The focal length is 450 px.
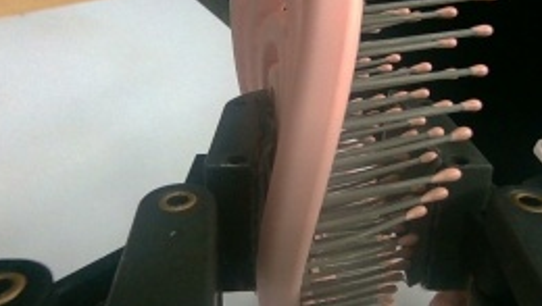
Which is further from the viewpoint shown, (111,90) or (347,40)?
(111,90)

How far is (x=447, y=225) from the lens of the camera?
0.265 ft

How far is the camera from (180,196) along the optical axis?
2.97 inches

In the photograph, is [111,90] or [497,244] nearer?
[497,244]

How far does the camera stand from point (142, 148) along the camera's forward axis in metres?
0.373

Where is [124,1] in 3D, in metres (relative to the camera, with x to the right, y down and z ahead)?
(-0.159, -0.165, 0.482)

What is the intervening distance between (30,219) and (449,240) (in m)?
0.288

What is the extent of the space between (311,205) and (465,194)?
0.097 ft

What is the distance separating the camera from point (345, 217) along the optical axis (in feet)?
0.264

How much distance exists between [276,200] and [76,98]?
13.77 inches

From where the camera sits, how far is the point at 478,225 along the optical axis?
0.077 meters

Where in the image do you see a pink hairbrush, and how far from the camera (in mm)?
(303, 123), 66 mm

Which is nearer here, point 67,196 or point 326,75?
point 326,75

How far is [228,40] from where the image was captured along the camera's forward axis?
1.693ft

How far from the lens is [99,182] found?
33.8cm

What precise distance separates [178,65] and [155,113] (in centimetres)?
7.6

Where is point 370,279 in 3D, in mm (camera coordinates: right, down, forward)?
(18, 23, 85)

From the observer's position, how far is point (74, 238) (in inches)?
11.99
